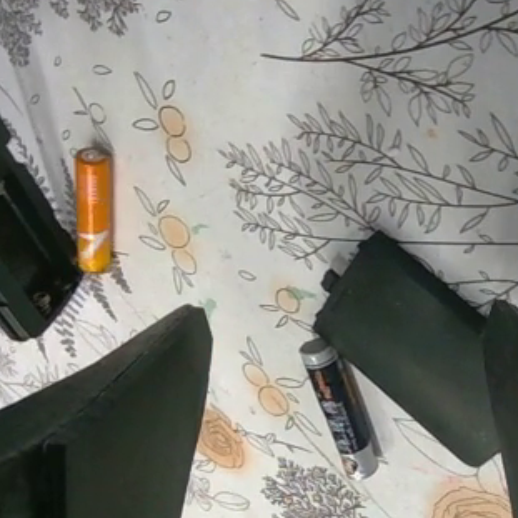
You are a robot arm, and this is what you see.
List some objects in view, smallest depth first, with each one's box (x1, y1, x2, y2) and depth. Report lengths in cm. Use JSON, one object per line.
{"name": "black battery", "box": [300, 338, 378, 480], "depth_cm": 19.7}
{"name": "orange battery", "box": [75, 147, 113, 273], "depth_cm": 21.7}

